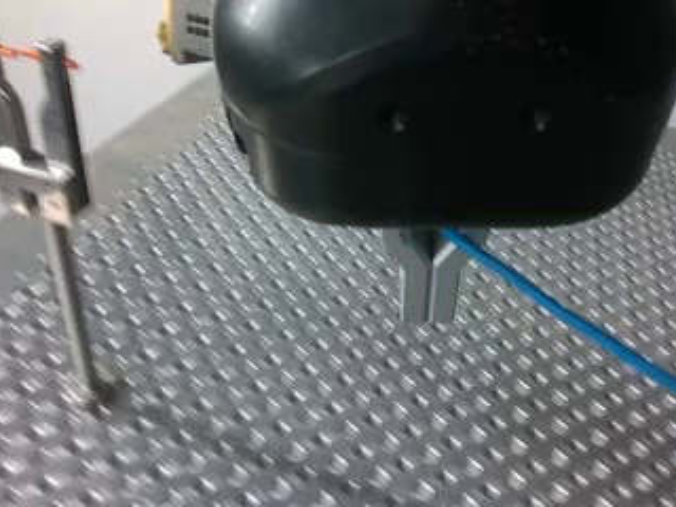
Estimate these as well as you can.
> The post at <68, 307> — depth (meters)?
The depth is 0.277 m.
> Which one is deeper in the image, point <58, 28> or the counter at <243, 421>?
My answer is point <58, 28>.
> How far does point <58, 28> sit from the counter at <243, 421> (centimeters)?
The distance is about 129.9 cm.
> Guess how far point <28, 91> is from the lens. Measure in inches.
Point <28, 91> sits about 58.3 in away.
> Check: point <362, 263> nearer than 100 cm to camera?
yes
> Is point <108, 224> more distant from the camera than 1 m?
no
